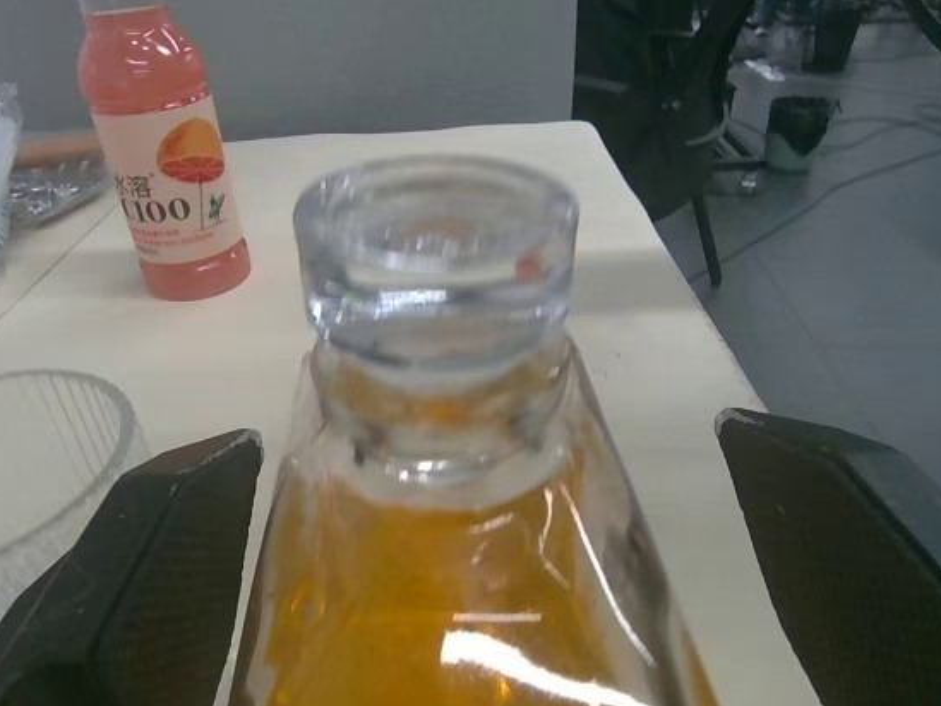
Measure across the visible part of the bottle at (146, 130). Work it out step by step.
Real span: about 5.9 cm
Edges: (104, 145), (213, 109)
Apparent span = sqrt((213 - 104)^2 + (145 - 109)^2) = 115 px
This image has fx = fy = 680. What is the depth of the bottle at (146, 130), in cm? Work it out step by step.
Distance = focal length * real span / apparent span = 680 * 5.9 / 115 = 34.9 cm
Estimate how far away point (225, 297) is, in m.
0.39
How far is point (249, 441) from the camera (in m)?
0.10
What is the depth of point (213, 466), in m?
0.08
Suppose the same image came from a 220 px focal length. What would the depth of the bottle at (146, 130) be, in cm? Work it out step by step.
Distance = focal length * real span / apparent span = 220 * 5.9 / 115 = 11.3 cm
